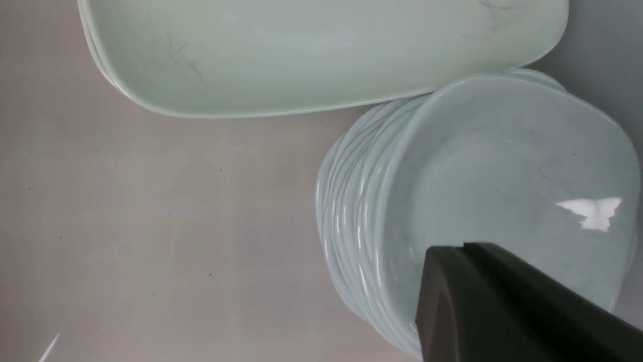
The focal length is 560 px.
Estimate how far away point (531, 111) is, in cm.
24.8
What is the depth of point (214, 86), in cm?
24.8
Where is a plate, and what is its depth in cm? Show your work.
Pixel: (293, 15)
Edges: (82, 17), (566, 17)
Span in the image = 566 − 82 = 484 px
Physical span ≈ 23.1 cm
Distance = focal length × physical span / span in the image = 560 × 23.1 / 484 = 26.7 cm
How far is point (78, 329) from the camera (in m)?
0.29
